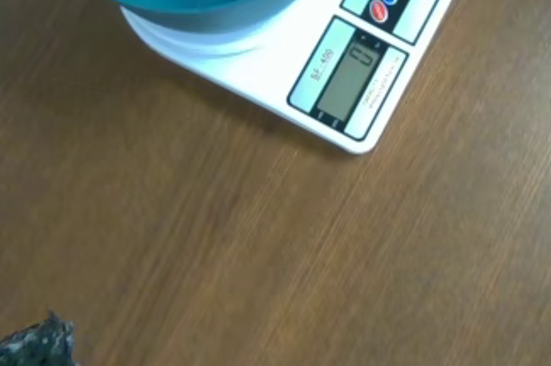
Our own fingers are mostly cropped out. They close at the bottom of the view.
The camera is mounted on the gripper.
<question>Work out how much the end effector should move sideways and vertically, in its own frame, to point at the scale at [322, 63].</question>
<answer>Left by 0.3 inches / down by 1.0 inches</answer>
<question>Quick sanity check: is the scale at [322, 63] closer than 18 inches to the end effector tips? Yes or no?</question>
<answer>Yes</answer>
